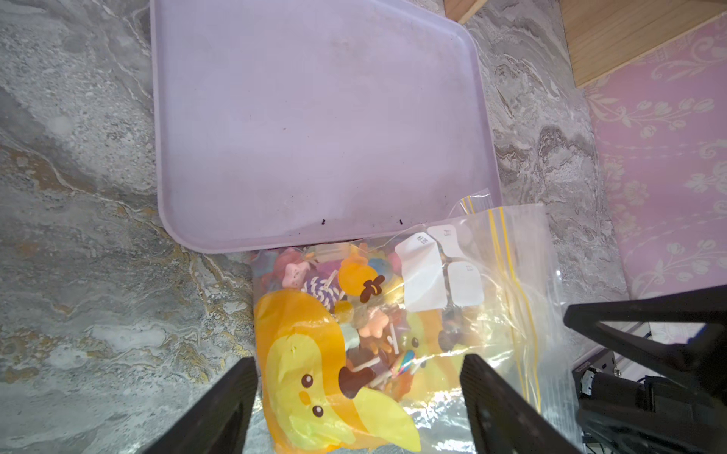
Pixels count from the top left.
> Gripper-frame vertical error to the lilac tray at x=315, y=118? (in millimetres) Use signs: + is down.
-62
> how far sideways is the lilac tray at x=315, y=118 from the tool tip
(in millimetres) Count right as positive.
-43
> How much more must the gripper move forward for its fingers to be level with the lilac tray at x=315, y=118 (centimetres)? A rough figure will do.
20
